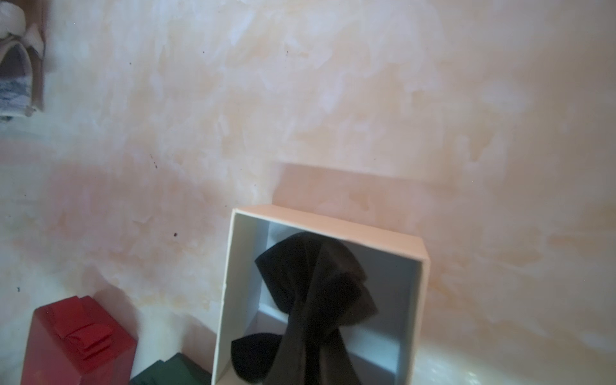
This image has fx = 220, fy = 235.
1. Not the pixel distance, the real one: how far is pixel column 294, row 303 from pixel column 306, row 365 (centimetres)? Number only.
2.1
2. What's farther from the viewpoint: pixel column 306, row 365 or pixel column 107, row 28?
pixel column 107, row 28
3. Distance from camera: which is greater, pixel column 287, row 71 or pixel column 294, row 303?
pixel column 287, row 71
